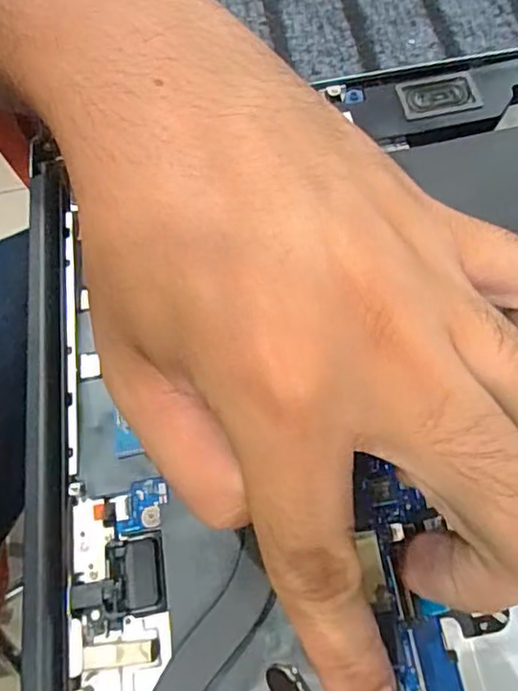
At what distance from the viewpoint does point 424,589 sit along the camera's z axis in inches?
5.94

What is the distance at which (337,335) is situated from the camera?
0.368ft

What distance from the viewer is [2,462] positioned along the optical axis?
0.455 metres

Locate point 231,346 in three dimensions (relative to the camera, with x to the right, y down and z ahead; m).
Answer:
(-0.005, -0.001, 0.112)

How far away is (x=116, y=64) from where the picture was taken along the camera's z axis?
0.129 metres

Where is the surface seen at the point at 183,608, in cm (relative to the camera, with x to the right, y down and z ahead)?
(-1.9, 6.7, 17.1)

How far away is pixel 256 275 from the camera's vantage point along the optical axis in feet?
0.372

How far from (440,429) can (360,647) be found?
0.057 metres

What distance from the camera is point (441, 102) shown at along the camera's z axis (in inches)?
8.46

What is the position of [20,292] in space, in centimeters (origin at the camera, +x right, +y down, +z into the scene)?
(-18.6, -4.6, 48.2)

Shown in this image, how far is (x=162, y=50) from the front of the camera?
0.128m

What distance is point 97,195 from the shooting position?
0.128 m

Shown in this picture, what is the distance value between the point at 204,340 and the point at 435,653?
4.16 inches

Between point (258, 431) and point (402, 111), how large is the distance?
154mm

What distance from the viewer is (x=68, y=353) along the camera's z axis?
200 mm
